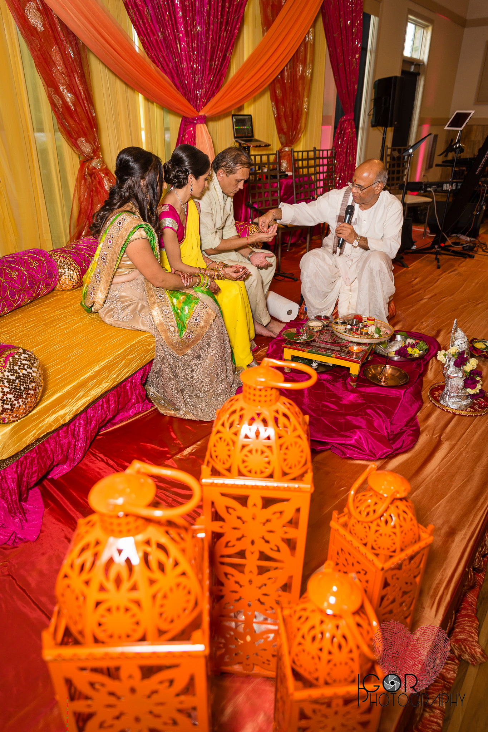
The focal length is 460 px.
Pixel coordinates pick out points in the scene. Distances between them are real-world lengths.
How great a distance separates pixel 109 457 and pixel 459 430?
1.74 meters

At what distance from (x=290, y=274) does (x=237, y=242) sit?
1.56 m

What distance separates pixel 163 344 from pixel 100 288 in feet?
1.39

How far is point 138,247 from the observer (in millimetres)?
2189

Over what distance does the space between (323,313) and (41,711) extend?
9.49 feet

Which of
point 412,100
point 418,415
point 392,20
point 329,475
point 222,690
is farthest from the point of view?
point 412,100

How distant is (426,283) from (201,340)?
124 inches

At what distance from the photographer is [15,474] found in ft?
5.56

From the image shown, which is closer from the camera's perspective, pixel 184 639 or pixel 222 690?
pixel 184 639

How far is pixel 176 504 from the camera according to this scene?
1797 millimetres

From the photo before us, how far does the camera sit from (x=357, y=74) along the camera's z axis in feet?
20.5

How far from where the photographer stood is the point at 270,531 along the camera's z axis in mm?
1072

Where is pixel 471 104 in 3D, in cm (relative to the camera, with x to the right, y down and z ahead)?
(477, -550, 964)

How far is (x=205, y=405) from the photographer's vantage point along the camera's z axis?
2.42 m

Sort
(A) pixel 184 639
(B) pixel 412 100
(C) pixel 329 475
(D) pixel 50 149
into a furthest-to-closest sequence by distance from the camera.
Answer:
1. (B) pixel 412 100
2. (D) pixel 50 149
3. (C) pixel 329 475
4. (A) pixel 184 639

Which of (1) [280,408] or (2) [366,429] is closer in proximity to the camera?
(1) [280,408]

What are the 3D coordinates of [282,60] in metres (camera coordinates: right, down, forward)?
(0.42, -3.35, 5.03)

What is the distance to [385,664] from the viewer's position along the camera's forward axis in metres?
0.91

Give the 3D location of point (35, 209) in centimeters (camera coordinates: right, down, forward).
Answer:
(-148, -111, 326)

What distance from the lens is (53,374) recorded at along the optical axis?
1935mm

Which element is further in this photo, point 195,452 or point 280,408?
point 195,452

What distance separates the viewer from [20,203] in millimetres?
3150

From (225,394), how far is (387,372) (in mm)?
982
